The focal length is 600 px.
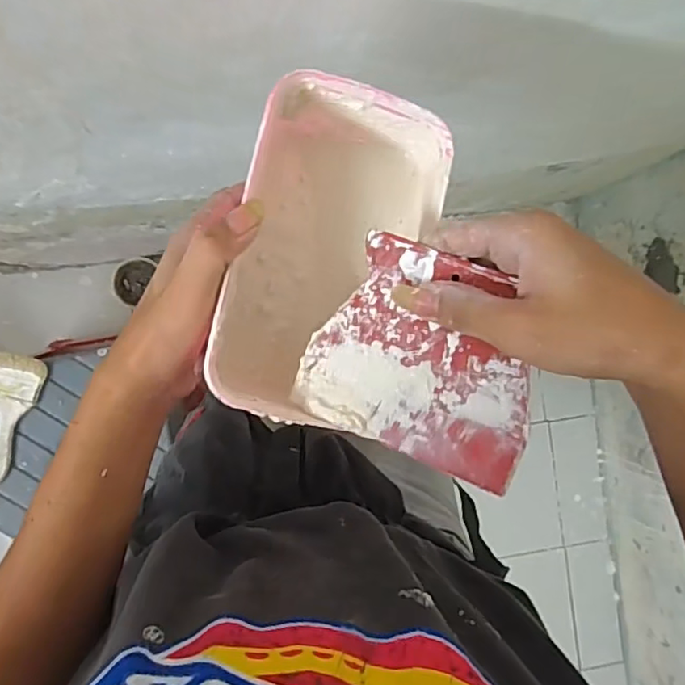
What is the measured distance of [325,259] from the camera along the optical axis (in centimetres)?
39.8

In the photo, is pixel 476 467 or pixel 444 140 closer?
pixel 476 467

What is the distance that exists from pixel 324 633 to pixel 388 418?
111 millimetres

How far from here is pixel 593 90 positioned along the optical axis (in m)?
0.66

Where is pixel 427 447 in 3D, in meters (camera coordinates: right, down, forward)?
(0.045, 0.055, 0.315)

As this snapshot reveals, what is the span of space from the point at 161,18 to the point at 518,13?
0.25 m

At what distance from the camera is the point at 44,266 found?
129.3 cm

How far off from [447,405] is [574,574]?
4.476 ft

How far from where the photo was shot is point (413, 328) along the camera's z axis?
1.042 feet

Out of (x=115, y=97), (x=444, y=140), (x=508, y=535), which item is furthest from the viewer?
(x=508, y=535)

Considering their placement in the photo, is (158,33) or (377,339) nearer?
(377,339)

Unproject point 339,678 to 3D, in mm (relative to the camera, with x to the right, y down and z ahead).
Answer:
(-1, 129, 230)

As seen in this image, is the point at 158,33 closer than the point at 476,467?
No

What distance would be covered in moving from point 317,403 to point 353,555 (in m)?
0.08

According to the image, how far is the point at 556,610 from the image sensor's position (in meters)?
1.46

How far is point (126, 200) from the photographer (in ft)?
2.67

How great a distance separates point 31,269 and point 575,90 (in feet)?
3.66

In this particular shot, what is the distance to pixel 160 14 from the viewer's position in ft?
1.23

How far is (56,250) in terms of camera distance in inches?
49.58

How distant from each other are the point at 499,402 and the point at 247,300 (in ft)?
0.56

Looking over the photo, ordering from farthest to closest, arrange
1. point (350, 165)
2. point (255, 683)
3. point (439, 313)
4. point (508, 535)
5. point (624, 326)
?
point (508, 535) → point (350, 165) → point (439, 313) → point (624, 326) → point (255, 683)

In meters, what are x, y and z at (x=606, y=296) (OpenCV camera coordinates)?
(0.115, -0.020, 0.261)

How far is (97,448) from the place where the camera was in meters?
0.33
